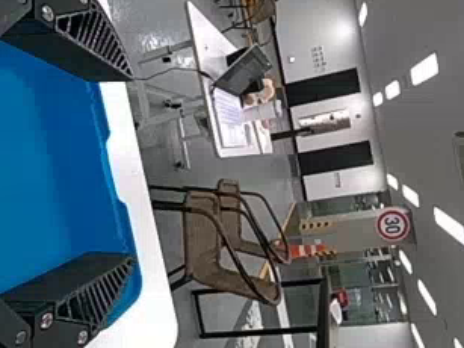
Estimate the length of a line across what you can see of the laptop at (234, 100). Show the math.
Physical size ≈ 36.6 cm
Edges: (222, 141), (251, 47)
Size in the image = √((251 − 222)² + (141 − 47)²) = 98 px
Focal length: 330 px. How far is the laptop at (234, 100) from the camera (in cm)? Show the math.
Distance from the camera = focal length × physical size ÷ size in the image = 330 × 36.6 ÷ 98 = 123.2 cm
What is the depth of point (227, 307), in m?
2.939
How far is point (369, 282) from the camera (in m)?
10.438
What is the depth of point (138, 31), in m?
2.243
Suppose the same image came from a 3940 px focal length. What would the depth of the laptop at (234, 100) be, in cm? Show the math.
Distance from the camera = focal length × physical size ÷ size in the image = 3940 × 36.6 ÷ 98 = 1471.5 cm
